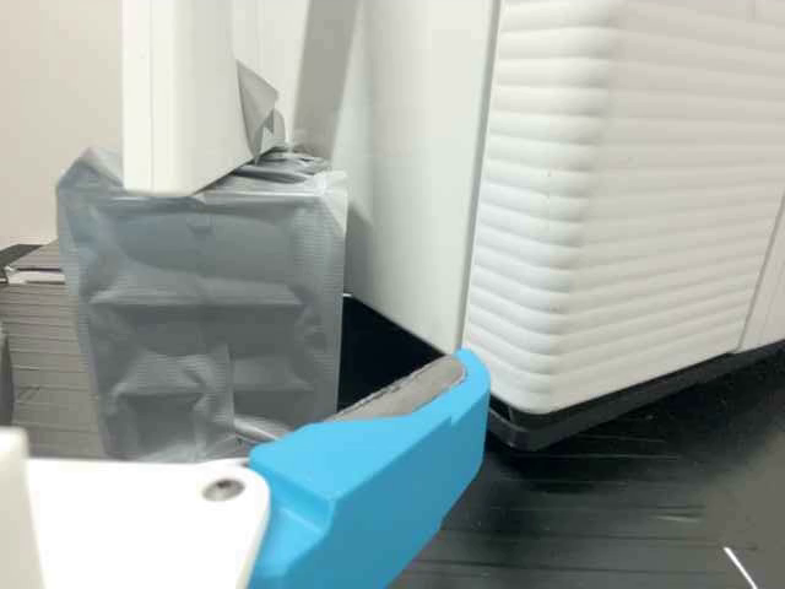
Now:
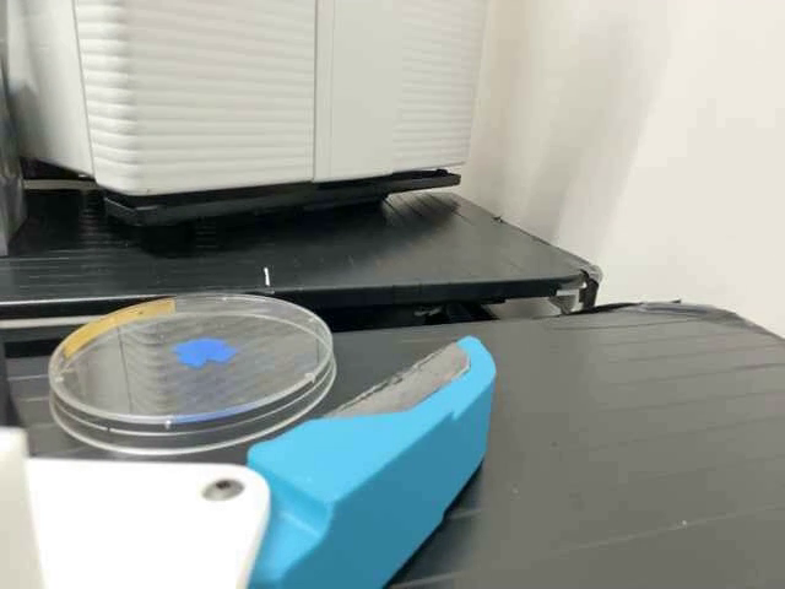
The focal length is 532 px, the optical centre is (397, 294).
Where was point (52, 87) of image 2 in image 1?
[401, 230]
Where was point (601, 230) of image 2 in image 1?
out of view
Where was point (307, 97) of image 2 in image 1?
[766, 237]
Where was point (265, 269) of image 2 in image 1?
[726, 548]
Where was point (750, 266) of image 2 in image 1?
out of view
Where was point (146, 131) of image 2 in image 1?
[573, 327]
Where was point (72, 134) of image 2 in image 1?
[427, 296]
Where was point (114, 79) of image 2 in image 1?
[546, 254]
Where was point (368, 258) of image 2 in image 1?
out of view
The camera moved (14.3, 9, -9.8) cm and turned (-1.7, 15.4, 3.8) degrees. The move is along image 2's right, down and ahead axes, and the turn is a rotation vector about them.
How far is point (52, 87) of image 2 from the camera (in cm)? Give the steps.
Same point in image 1: (401, 230)
Lens distortion: small
With the camera's turn undone = (401, 230) rotated by (1.7, -15.4, -3.8) degrees = (249, 216)
Disparity in x = 249 - 52 = 197 px
Pixels from centre = 249 - 397 = -148 px
Depth = (focal length * move right - pixels from centre * move ahead) / disparity = (532 * 14.3 - (-148) * (-9.8)) / 197 = (7607.6 - 1450.4) / 197 = 6157.2 / 197 = 31.3 cm
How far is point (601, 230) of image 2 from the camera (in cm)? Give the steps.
Same point in image 1: out of view, so can't triangulate
Estimated depth ≈ 39.4 cm
